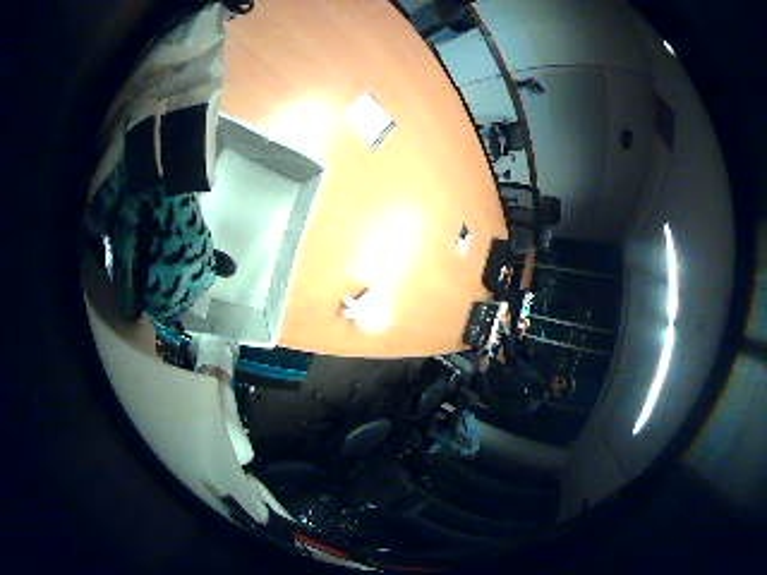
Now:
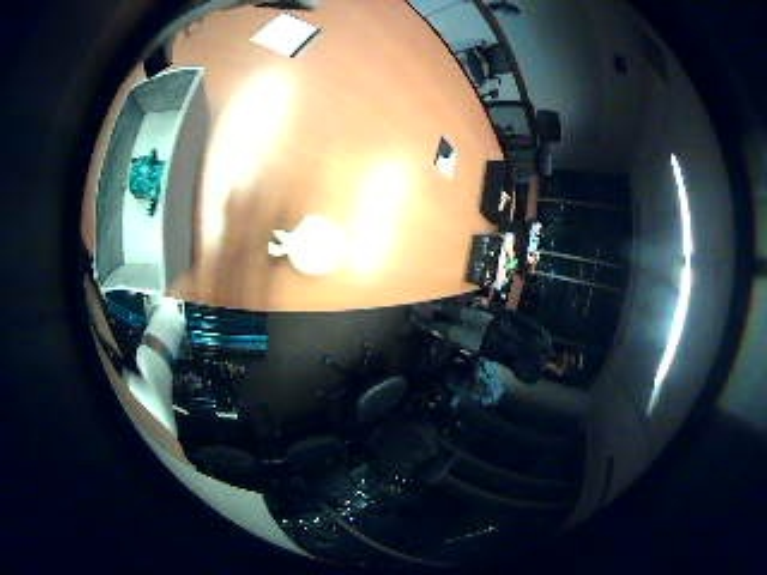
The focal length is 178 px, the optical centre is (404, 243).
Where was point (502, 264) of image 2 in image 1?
[495, 329]
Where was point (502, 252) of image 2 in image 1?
[496, 318]
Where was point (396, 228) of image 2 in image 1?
[419, 297]
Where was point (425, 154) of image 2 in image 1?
[448, 234]
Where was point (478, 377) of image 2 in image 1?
[458, 430]
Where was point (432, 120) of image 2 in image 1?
[458, 210]
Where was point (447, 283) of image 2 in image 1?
[447, 342]
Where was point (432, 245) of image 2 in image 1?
[441, 310]
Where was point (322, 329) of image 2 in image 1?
[320, 364]
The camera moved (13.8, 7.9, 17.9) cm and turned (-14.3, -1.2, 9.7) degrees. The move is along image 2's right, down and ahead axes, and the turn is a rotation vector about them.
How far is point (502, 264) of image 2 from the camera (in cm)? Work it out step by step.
In image 1: (495, 329)
Lens distortion: too large to triangulate
Estimated depth ≈ 128.9 cm
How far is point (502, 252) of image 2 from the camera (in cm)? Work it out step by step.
In image 1: (496, 318)
Lens distortion: too large to triangulate
Estimated depth ≈ 127.8 cm
